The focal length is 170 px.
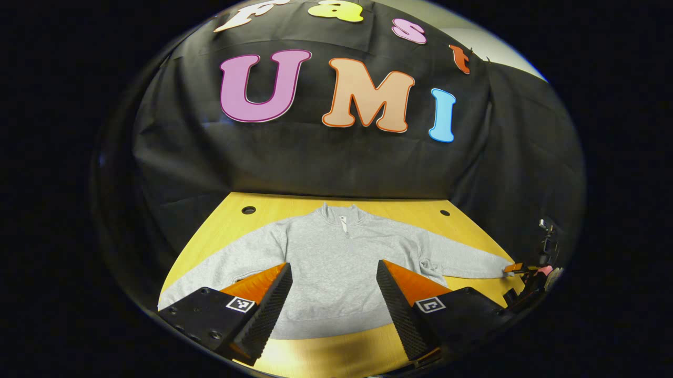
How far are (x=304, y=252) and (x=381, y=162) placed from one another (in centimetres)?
45.1

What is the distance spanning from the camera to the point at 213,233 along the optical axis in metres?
0.405

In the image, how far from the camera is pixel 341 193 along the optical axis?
0.668 meters

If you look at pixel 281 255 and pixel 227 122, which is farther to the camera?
pixel 227 122

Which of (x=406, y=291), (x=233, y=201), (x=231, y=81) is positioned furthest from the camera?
(x=233, y=201)

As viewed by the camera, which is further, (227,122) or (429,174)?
(429,174)

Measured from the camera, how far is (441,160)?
0.625 meters

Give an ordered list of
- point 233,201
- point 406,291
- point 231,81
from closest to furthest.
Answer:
point 406,291
point 231,81
point 233,201

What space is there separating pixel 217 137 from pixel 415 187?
32.89 inches

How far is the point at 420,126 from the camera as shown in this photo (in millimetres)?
542

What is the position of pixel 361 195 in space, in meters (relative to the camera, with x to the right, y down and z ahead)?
(0.103, 0.014, 0.678)

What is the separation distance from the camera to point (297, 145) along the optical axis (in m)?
0.542

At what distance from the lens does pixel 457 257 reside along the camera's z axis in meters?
0.374

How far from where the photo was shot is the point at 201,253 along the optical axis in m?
0.322

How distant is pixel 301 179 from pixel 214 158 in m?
0.368

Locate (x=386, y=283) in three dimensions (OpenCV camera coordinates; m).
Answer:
(0.039, 0.080, 0.109)

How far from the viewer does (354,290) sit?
1.023 ft

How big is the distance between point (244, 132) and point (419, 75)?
0.680 meters

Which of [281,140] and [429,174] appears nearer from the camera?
[281,140]

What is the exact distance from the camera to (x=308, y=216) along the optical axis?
1.803 ft

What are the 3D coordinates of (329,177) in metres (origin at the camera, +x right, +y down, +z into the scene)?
(-0.024, -0.063, 0.626)

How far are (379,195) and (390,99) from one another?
0.434 m

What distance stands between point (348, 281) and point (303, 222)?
257 millimetres
